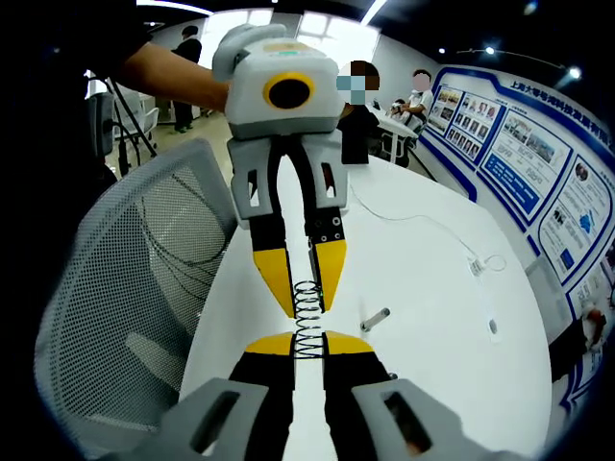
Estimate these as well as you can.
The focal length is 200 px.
Of the surface at column 403, row 171 and the surface at column 355, row 240, the one with the larger depth is the surface at column 403, row 171.
From the viewpoint of this photo, the surface at column 408, row 281 is thirty-five centimetres away.
The z-distance from the camera to the surface at column 458, row 146 is two hundred thirty-nine centimetres.
The Euclidean distance from the surface at column 458, row 146 to the surface at column 408, row 281 measures three hundred thirty-nine centimetres.
Measured from the camera, the surface at column 145, row 207 sits behind the surface at column 259, row 113 by nine centimetres.
